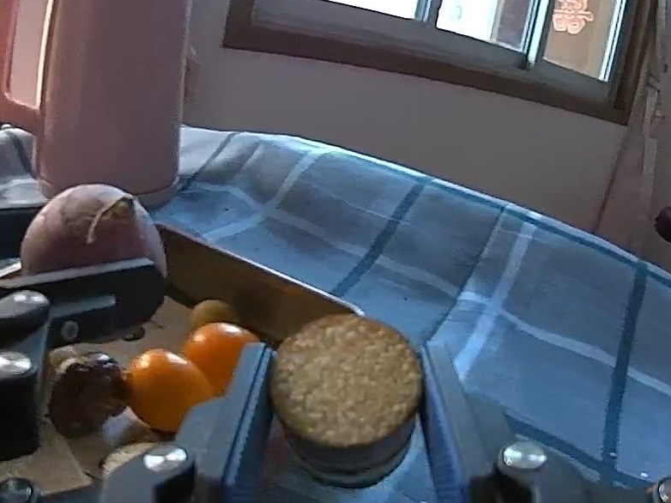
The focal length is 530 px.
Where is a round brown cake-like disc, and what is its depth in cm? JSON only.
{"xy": [344, 378], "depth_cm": 11.0}
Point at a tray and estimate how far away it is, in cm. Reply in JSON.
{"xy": [272, 305], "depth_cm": 28.6}
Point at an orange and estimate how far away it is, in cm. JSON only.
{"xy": [167, 386], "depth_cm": 20.3}
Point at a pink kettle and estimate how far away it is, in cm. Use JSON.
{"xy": [105, 115], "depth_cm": 39.7}
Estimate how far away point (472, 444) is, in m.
0.081
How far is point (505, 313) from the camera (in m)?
0.359
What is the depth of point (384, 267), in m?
0.396
